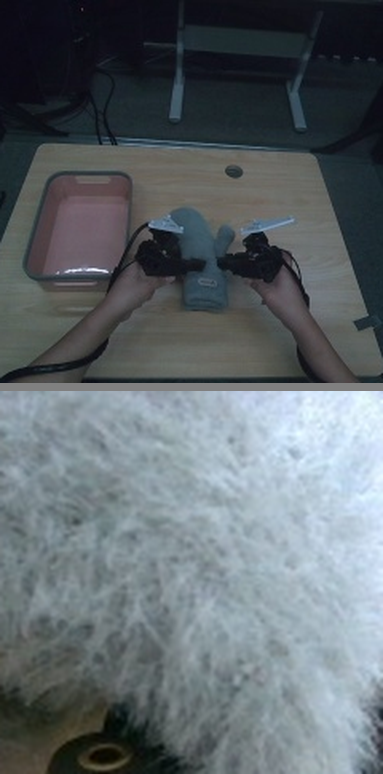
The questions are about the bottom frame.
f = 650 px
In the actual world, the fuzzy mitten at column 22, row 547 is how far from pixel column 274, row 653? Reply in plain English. As the crow flies, the fuzzy mitten at column 22, row 547 to pixel column 274, row 653 is 3.1 centimetres.
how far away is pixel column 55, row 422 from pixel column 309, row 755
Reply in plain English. The actual distance between pixel column 309, row 755 and pixel column 55, row 422 is close to 4.8 centimetres.
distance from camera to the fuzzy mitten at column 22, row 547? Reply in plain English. The distance from the camera to the fuzzy mitten at column 22, row 547 is 7.4 centimetres.
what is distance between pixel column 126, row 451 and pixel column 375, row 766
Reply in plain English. Measured in 3D, the distance from pixel column 126, row 451 to pixel column 375, row 766 is 4.9 centimetres.
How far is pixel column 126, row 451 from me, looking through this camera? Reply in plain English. Relative to the camera, pixel column 126, row 451 sits at a depth of 7.4 centimetres.
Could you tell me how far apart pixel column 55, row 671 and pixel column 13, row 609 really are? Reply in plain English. Taking depth into account, pixel column 55, row 671 and pixel column 13, row 609 are 0.9 centimetres apart.
